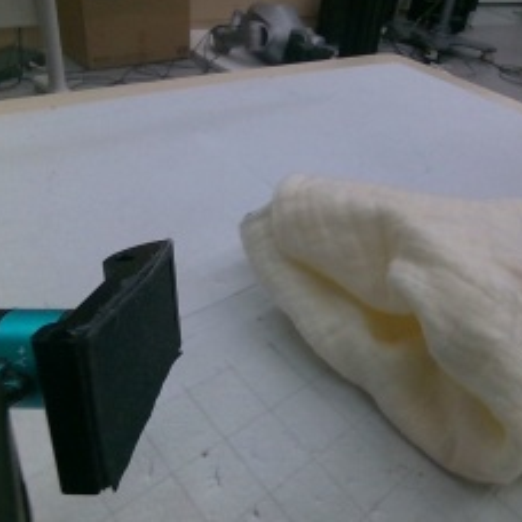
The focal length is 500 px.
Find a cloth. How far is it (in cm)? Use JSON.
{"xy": [397, 271], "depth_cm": 16.8}
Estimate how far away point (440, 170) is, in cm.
36.4
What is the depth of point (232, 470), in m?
0.159
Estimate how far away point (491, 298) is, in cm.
16.0
